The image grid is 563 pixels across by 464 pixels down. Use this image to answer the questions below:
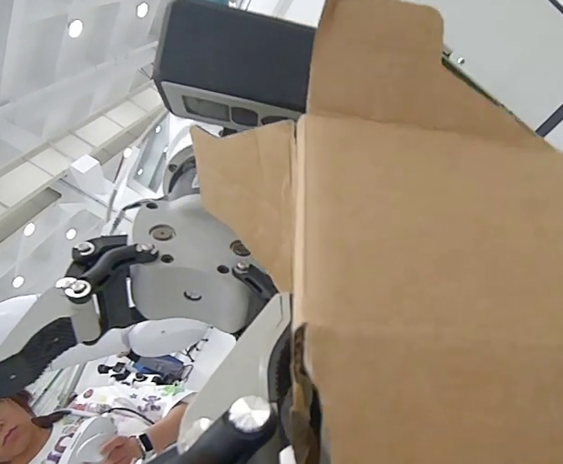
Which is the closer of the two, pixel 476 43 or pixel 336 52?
pixel 336 52

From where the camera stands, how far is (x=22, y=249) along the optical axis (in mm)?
5254

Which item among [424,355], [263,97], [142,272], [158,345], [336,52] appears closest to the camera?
[424,355]

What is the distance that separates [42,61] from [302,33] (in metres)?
6.104

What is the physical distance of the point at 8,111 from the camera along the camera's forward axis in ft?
17.301

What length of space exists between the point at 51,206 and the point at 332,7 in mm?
6084

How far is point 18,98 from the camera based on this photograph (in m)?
5.280

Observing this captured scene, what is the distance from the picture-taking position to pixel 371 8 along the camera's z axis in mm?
131

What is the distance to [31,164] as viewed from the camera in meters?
5.507

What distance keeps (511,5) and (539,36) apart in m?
0.120

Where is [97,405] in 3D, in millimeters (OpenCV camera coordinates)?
(-432, 399, 988)

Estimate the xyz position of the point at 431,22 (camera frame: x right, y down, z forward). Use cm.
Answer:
(4.3, -6.2, 12.9)

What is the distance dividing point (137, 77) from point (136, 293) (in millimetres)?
7155

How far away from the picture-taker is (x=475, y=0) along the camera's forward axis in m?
1.242

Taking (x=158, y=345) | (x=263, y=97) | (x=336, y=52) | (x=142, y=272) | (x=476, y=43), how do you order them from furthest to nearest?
(x=476, y=43)
(x=158, y=345)
(x=142, y=272)
(x=263, y=97)
(x=336, y=52)

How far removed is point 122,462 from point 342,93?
38.61 inches

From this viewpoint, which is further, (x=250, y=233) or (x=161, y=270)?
(x=161, y=270)

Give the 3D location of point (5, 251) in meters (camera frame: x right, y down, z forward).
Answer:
(-3.157, 0.217, 5.112)

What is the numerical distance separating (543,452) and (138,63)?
7.281 metres

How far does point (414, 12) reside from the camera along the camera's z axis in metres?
0.130

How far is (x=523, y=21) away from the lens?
1.212m

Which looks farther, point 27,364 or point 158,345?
point 158,345

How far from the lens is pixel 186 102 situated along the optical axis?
6.42 inches
